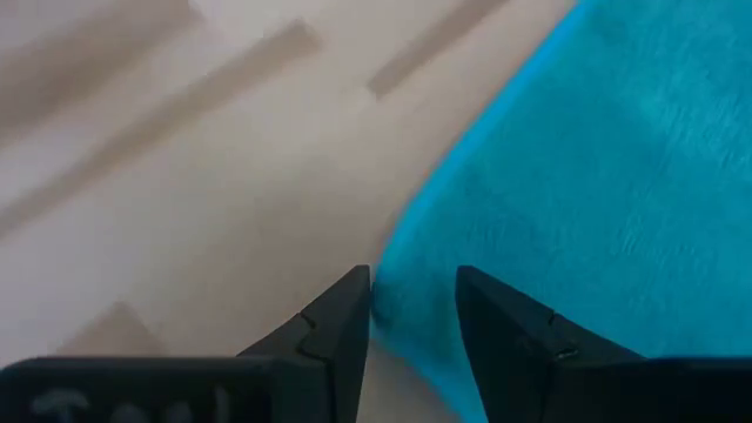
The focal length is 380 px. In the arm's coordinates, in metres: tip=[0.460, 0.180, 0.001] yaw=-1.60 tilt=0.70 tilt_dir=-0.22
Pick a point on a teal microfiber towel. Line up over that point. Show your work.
Teal microfiber towel: pixel (583, 197)
Going straight down, the gripper lands at: (408, 283)
Error right in the image ≈ 0.063 m
Error up in the image ≈ 0.031 m
Image right, in the arm's axes = (cos(yaw), sin(yaw)) = (cos(-1.60), sin(-1.60)) = (-0.029, -1.000)
Image up, in the arm's axes = (-sin(yaw), cos(yaw)) = (1.000, -0.029)
Move = error right * image right + error up * image up = 0.063 * (-0.029, -1.000) + 0.031 * (1.000, -0.029) = (0.029, -0.064) m
Goal = tip + move = (0.460, 0.180) + (0.029, -0.064) = (0.489, 0.116) m
Distance to move = sqrt(0.029^2 + (-0.064)^2) = 0.070 m
Already lined up (within 0.02 m)? 0.070 >= 0.02, so no
